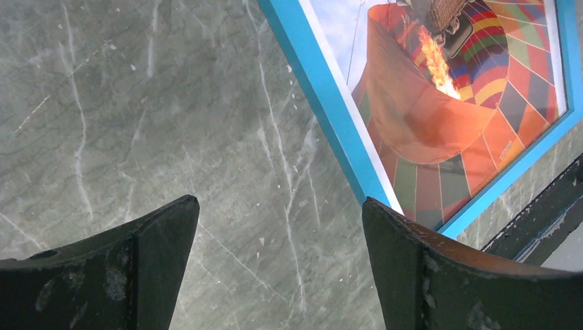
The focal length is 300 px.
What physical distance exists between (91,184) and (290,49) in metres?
0.167

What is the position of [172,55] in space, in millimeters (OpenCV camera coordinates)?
(-80, -76, 200)

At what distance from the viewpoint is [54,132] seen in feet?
0.598

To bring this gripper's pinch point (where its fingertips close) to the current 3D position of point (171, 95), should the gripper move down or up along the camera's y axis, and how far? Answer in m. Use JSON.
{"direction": "up", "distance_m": 0.067}

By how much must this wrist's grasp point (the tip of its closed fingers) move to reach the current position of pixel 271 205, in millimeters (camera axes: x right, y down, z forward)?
(-11, 16, 103)

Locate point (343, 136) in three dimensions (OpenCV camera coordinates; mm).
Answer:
(44, -26, 250)

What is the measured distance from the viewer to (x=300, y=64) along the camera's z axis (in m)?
0.222

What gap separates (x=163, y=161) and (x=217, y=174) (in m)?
0.040

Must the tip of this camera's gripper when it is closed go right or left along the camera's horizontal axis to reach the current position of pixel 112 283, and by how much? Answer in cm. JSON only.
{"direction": "left", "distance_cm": 4.2}

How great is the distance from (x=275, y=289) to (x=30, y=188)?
199mm

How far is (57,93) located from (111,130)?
0.115ft

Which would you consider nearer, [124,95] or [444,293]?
[444,293]

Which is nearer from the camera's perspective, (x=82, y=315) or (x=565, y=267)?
(x=82, y=315)

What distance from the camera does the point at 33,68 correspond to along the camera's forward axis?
0.172 meters

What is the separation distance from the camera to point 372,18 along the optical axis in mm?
244

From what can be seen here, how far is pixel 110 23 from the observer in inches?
7.20

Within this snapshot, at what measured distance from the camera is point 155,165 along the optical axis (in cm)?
20.9

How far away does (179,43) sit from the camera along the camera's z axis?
0.201 metres

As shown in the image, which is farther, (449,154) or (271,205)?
(449,154)

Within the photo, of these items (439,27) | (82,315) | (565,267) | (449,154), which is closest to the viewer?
(82,315)

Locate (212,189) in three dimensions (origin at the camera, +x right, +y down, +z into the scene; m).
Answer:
(-0.061, 0.017, 0.229)

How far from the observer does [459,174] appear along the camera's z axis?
1.073 ft

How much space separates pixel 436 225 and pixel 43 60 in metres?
0.369

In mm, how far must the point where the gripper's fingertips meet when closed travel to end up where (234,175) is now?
94

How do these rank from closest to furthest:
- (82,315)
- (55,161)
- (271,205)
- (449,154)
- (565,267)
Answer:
(82,315), (55,161), (271,205), (449,154), (565,267)

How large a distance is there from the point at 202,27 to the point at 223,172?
10.5cm

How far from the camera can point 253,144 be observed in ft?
0.773
